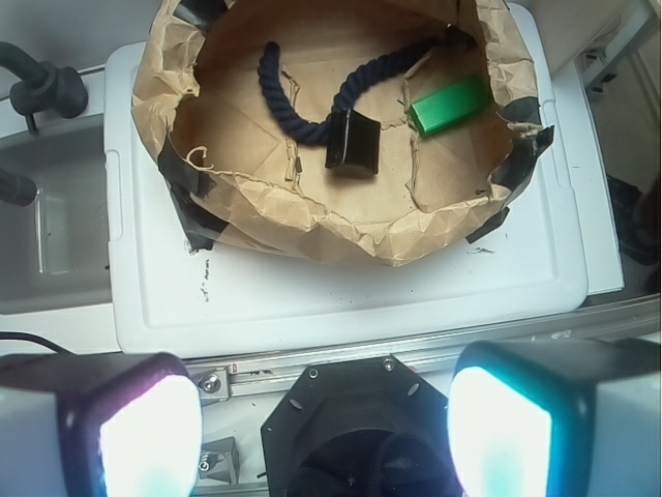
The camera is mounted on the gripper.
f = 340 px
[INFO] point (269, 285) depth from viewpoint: 28.8cm
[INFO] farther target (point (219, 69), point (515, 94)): Point (219, 69)
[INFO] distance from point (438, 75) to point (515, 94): 12.0cm
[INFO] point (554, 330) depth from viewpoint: 28.6cm
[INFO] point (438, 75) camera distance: 29.4cm
